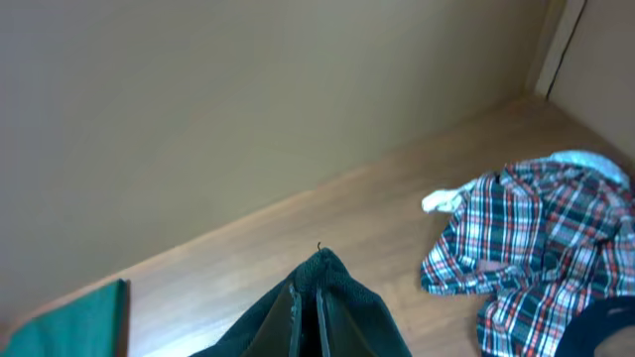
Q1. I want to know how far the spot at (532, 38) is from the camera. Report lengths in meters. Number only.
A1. 0.628

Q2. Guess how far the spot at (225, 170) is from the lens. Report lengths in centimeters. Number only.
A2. 66.5

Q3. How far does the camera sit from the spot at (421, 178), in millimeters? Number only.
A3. 699

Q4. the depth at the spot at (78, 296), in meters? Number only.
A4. 0.811

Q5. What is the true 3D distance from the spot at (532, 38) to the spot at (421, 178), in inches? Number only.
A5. 13.7

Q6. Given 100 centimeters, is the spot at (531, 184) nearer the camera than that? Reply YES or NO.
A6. YES.

